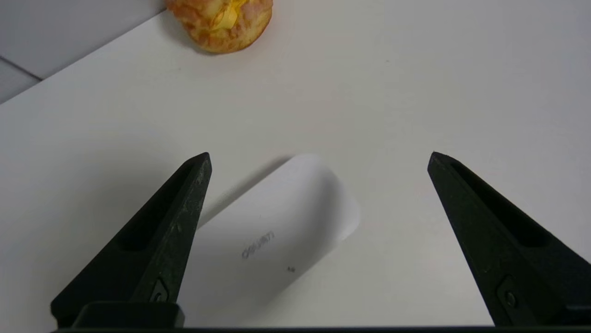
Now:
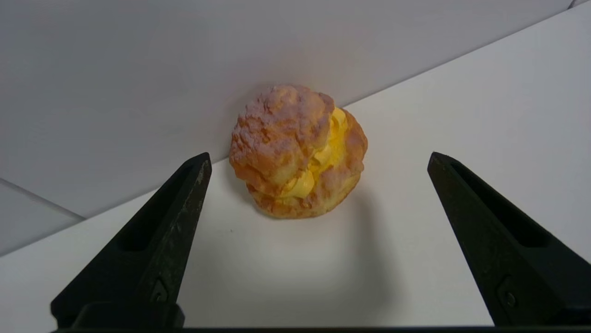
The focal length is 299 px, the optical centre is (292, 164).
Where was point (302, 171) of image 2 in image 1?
[226, 5]
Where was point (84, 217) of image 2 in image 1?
[41, 78]
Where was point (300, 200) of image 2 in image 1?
[228, 31]
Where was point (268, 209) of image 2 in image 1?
[205, 43]
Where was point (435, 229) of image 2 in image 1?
[327, 47]
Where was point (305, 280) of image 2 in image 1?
[242, 93]
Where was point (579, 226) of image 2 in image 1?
[413, 34]
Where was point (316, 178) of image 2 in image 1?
[238, 11]
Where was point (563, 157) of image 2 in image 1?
out of view
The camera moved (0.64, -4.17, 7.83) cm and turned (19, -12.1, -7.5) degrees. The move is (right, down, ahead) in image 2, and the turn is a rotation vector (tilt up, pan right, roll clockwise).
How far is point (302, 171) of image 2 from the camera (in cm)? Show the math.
In image 1: (226, 5)
Lens distortion: small
Corrected for the turn = (226, 5) rotated by (-19, 12.1, 7.5) degrees = (307, 116)
Disparity in y = 116 - 171 = -55 px
Pixels from centre = 116 - 164 = -48 px
Depth = (focal length × move down - pixels from centre × move ahead) / disparity = (299 × (-4.17) - (-48) × 7.83) / (-55) = (-1246.83 - (-375.84)) / (-55) = -870.99 / (-55) = 15.8 cm
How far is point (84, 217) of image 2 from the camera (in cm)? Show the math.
In image 1: (41, 78)
Lens distortion: small
Corrected for the turn = (41, 78) rotated by (-19, 12.1, 7.5) degrees = (147, 161)
Disparity in x = 147 - 84 = 63 px
Pixels from centre = 147 - 292 = -145 px
Depth = (focal length × move right - pixels from centre × move ahead) / disparity = (299 × 0.64 - (-145) × 7.83) / 63 = (191.36 - (-1135.35)) / 63 = 1326.71 / 63 = 21.1 cm
